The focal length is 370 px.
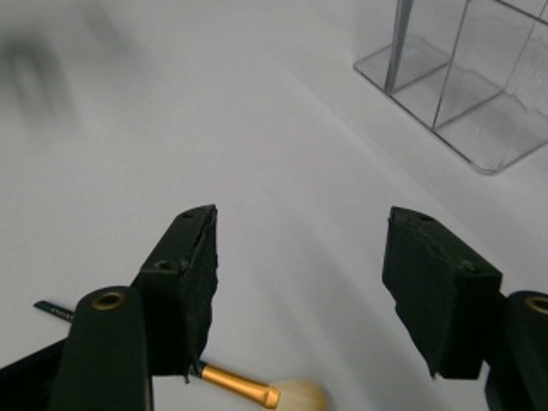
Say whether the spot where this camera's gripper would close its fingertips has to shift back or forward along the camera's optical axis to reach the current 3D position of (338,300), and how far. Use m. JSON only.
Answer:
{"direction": "forward", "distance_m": 0.069}

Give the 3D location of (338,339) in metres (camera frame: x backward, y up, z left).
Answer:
(-0.172, -0.062, -0.029)

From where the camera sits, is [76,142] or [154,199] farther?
[76,142]

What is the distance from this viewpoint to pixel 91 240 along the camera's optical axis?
0.746 ft

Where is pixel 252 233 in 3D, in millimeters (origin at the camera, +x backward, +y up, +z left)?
(-210, -16, 12)

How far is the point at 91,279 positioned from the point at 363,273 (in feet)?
0.500

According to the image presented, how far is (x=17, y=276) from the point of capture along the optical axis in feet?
0.730

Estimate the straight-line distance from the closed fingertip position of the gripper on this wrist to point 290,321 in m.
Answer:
0.084

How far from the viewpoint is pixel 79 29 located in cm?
37.5

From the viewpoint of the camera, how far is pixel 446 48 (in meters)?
0.185

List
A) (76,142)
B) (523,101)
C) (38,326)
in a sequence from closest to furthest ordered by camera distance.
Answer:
(523,101) → (38,326) → (76,142)

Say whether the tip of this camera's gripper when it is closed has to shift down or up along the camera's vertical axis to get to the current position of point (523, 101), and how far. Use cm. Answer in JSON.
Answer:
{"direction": "up", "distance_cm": 5.2}

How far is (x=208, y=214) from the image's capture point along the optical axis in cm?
9.5

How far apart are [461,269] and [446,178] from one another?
155 millimetres

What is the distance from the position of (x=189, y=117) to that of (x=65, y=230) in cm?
11.4

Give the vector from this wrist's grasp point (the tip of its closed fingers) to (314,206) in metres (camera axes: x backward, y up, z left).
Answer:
(-0.101, 0.006, -0.017)

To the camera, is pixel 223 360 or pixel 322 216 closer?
pixel 223 360

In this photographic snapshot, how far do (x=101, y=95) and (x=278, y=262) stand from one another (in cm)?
22.2

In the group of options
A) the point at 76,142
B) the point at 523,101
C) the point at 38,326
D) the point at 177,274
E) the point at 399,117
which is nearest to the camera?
the point at 177,274

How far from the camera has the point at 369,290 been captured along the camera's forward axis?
18.2 centimetres

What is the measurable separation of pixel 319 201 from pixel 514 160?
10.8 centimetres

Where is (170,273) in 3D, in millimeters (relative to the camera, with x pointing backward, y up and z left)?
(-68, -13, 19)

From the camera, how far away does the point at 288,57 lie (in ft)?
0.959

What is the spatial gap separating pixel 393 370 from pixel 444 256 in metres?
0.108

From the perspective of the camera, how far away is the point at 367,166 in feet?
0.727

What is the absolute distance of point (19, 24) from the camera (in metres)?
0.401

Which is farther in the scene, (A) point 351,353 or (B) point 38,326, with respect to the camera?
(B) point 38,326
